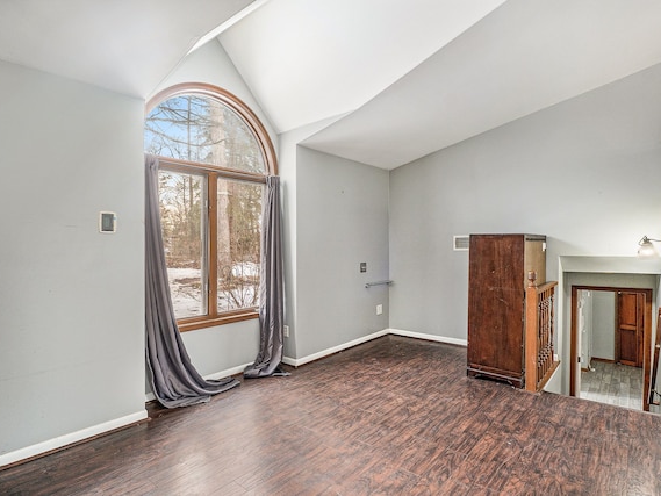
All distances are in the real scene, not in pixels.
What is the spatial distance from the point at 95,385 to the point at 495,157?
5039mm

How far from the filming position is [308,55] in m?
3.52

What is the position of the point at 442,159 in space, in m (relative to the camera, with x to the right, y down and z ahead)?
(1.61, -1.27, 5.49)

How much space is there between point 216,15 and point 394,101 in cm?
200

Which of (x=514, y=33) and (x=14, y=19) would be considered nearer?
(x=14, y=19)

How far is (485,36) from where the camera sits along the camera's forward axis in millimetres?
2966

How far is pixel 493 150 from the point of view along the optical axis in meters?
5.09

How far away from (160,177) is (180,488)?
8.30ft

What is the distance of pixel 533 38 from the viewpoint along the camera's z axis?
3.08 m

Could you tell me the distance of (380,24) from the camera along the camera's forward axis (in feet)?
9.95

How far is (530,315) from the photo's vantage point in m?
3.76

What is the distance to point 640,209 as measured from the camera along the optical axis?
13.9ft

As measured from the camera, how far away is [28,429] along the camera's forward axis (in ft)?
8.29

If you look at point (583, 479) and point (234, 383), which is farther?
point (234, 383)

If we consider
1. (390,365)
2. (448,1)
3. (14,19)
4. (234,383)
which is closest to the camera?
(14,19)

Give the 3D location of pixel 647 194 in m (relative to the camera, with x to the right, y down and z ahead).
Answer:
(3.51, -0.59, 4.18)

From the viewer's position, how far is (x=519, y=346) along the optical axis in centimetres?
381

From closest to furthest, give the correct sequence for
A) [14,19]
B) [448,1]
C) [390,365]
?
[14,19]
[448,1]
[390,365]

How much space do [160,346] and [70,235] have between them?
3.95ft

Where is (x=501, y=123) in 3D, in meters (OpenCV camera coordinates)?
(2.23, -1.62, 4.95)

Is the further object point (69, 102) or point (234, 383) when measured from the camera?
point (234, 383)

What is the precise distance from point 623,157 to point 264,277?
4.29 m

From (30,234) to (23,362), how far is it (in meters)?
0.84
